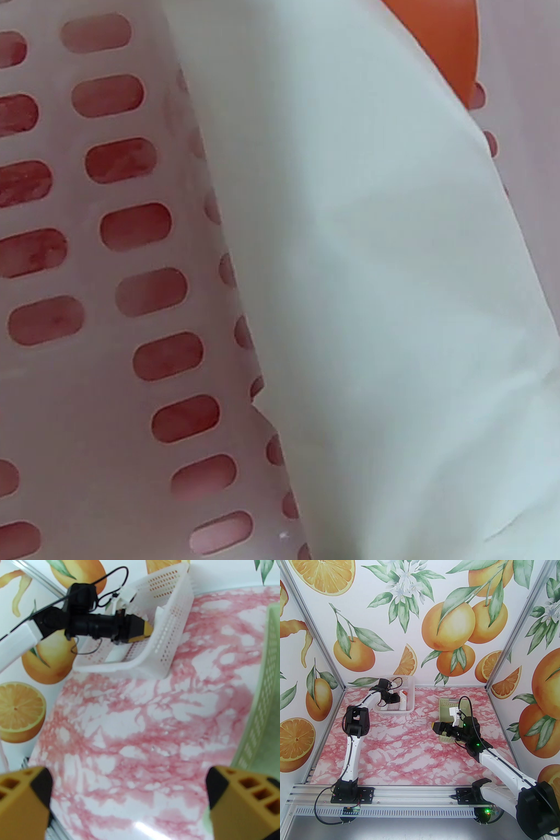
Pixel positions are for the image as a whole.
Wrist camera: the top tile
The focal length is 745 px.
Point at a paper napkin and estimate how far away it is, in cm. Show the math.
Pixel: (396, 246)
Endpoints: (244, 312), (513, 214)
Apparent size = √((513 - 244)² + (312 - 214)²) = 286 px
Actual size ≈ 4.2 cm
Depth = focal length × actual size / apparent size = 745 × 4.2 / 286 = 10.9 cm
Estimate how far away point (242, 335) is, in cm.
10.9
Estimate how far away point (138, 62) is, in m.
0.103
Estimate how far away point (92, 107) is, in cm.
10.0
